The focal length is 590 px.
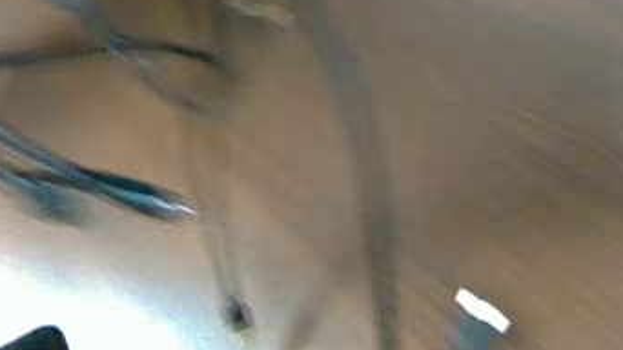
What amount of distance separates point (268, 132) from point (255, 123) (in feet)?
0.079

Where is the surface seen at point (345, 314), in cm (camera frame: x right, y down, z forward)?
(2.7, 10.4, 44.7)

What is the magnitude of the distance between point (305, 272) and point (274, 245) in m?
0.045

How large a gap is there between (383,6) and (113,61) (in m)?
0.407

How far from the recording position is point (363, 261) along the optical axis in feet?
1.515

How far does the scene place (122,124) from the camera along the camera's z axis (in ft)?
2.399

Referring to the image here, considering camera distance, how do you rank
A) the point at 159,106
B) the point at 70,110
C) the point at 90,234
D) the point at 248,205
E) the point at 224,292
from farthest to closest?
1. the point at 70,110
2. the point at 159,106
3. the point at 90,234
4. the point at 248,205
5. the point at 224,292

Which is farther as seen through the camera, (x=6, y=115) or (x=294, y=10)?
(x=6, y=115)

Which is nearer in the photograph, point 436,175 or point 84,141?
point 436,175

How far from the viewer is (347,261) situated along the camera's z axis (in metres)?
0.470

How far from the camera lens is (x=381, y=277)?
1.464 feet

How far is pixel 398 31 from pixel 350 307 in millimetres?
280

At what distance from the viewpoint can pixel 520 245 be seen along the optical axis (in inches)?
15.88

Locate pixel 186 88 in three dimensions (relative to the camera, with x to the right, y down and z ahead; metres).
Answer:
(-0.144, -0.102, 0.708)

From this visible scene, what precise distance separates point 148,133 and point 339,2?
264mm

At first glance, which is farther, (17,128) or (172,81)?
(17,128)

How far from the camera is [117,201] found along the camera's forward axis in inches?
25.95

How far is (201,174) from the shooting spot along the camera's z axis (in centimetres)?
61.3

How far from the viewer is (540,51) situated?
479 mm

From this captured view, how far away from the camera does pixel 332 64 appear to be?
1.974 feet

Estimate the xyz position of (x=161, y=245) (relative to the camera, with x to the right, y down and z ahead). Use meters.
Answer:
(-0.142, 0.067, 0.587)

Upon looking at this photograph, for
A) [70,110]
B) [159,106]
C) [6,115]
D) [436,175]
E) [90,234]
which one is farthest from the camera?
[6,115]

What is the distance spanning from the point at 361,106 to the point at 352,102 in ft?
0.041
